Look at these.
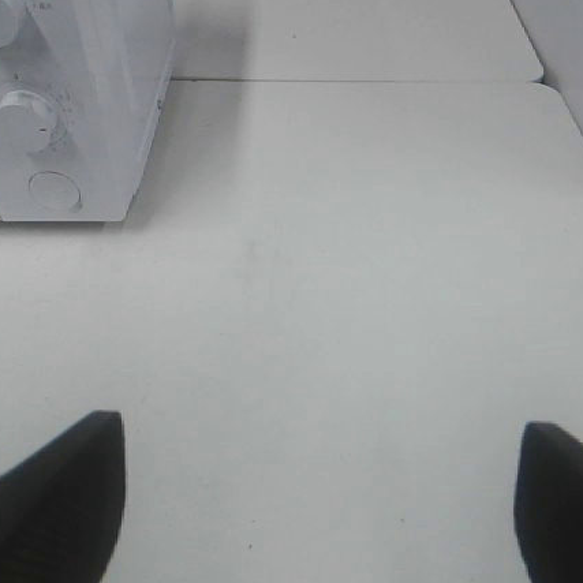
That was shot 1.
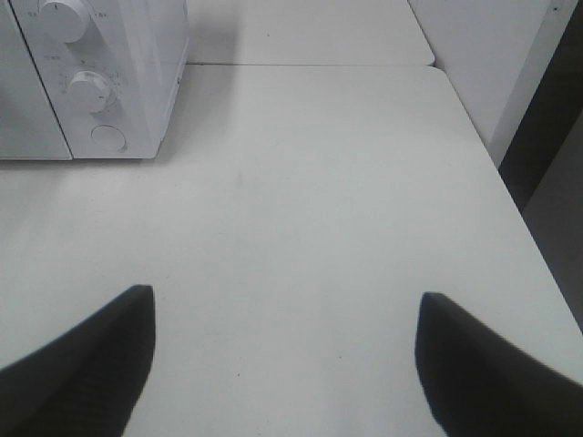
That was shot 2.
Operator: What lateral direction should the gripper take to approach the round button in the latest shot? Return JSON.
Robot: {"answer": "left"}
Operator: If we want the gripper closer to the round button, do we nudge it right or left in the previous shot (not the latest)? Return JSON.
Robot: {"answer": "left"}
